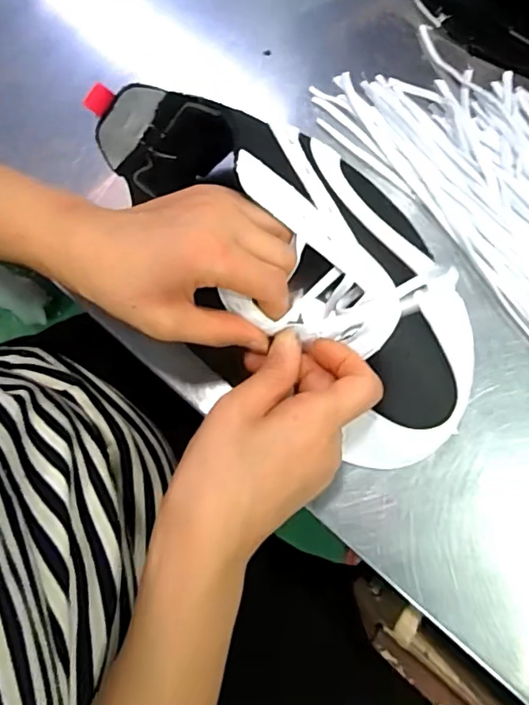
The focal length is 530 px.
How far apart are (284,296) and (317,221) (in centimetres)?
4.8

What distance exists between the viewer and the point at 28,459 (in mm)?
303

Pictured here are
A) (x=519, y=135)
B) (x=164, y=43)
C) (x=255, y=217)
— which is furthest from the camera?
(x=164, y=43)

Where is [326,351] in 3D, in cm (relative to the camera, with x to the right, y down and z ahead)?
(3.5, -0.7, 29.5)

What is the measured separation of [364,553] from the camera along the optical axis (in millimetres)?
333

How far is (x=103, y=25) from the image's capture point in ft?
1.517

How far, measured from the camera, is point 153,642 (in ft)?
0.879

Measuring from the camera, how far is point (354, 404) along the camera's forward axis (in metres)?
0.271

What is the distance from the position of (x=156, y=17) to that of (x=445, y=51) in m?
0.274

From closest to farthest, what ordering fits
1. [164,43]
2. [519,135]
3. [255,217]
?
[255,217], [519,135], [164,43]

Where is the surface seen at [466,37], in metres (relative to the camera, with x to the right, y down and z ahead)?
(0.164, -0.257, 0.371)

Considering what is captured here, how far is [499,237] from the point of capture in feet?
1.130

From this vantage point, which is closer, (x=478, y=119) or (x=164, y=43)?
(x=478, y=119)

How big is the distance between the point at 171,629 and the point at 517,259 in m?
0.286

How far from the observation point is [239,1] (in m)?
0.425

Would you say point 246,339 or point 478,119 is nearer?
point 246,339

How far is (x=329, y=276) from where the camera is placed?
0.297m

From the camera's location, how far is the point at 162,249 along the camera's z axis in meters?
0.259

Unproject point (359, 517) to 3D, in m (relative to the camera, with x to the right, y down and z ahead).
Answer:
(0.057, 0.086, 0.336)

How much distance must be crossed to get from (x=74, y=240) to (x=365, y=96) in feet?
0.815

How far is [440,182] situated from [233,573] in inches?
10.75

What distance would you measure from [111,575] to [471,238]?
296 millimetres

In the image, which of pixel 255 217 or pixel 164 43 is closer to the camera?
pixel 255 217
